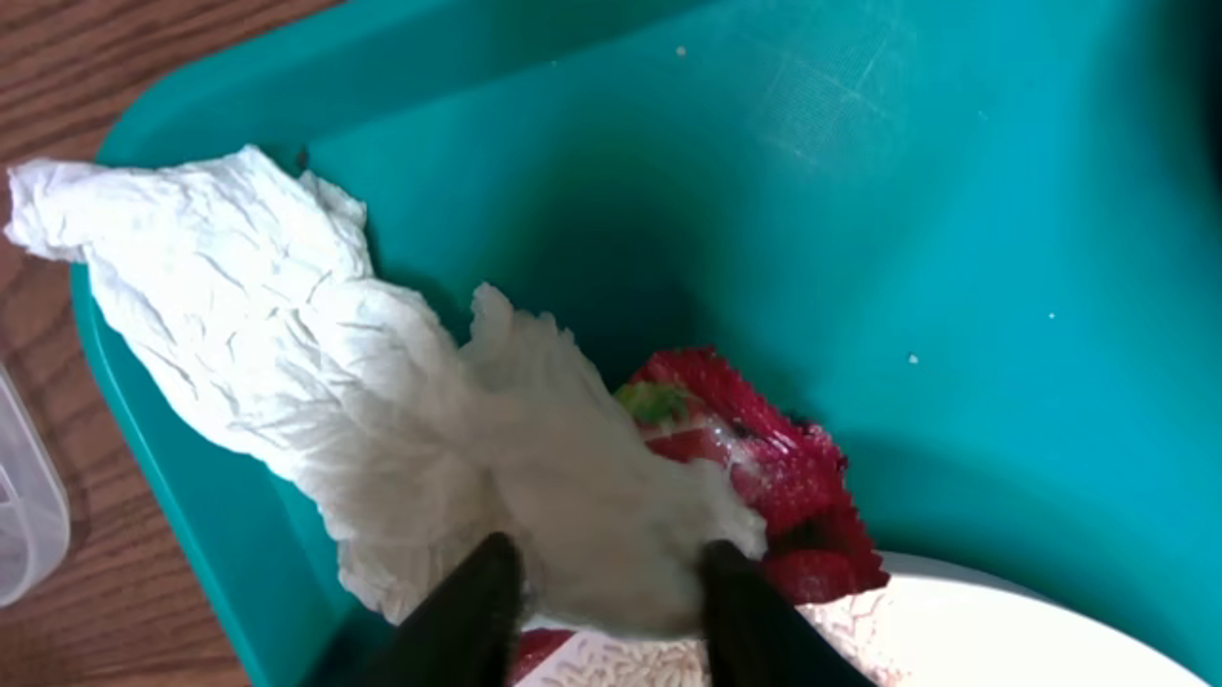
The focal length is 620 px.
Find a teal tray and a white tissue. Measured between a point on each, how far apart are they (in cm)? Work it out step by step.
Teal tray: pixel (875, 191), depth ≈ 11.0 cm
White tissue: pixel (447, 445), depth ≈ 10.4 cm
Difference across the image ≈ 8.6 cm
Depth difference = 11.0 - 10.4 = 0.6 cm
Straight-line distance = √(difference across the image² + depth difference²) = √(8.6² + 0.6²) = 8.6 cm
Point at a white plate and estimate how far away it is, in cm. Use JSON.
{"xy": [948, 630], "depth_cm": 12.3}
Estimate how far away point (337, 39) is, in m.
0.102
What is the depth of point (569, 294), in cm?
12.2
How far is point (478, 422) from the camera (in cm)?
10.2
